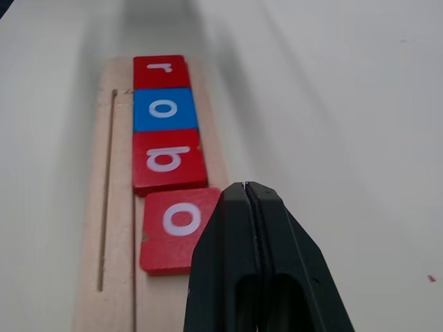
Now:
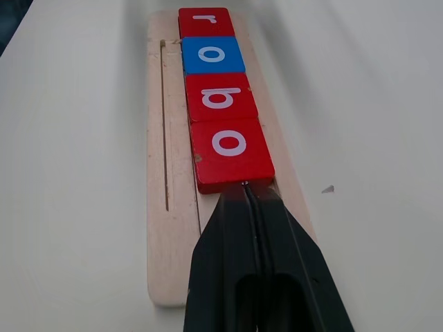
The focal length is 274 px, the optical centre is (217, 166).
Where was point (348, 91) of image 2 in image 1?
[305, 143]
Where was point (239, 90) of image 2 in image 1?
[188, 150]
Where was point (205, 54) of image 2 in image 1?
[156, 108]
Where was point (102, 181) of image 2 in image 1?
[32, 253]
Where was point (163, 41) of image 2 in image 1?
[115, 90]
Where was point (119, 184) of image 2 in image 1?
[51, 256]
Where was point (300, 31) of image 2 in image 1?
[261, 78]
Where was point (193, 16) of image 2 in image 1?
[148, 65]
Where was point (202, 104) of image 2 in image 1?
[147, 167]
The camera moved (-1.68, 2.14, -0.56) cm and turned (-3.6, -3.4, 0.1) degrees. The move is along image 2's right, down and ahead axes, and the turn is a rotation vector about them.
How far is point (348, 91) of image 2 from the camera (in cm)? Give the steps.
Same point in image 1: (305, 143)
Lens distortion: small
Without the rotation = (305, 143) rotated by (3.6, 3.4, -0.1) degrees = (324, 125)
Shift in y = 125 - 91 = 34 px
Pixels from centre = 125 - 166 = -41 px
Depth = (focal length * move down - pixels from centre * move ahead) / shift = (274 * 2.14 - (-41) * (-0.56)) / 34 = (586.36 - 22.96) / 34 = 563.4 / 34 = 16.6 cm
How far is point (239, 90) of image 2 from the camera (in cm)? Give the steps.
Same point in image 1: (188, 150)
Lens distortion: small
Without the rotation = (188, 150) rotated by (3.6, 3.4, -0.1) degrees = (204, 133)
Shift in y = 133 - 90 = 43 px
Pixels from centre = 133 - 166 = -33 px
Depth = (focal length * move down - pixels from centre * move ahead) / shift = (274 * 2.14 - (-33) * (-0.56)) / 43 = (586.36 - 18.48) / 43 = 567.88 / 43 = 13.2 cm
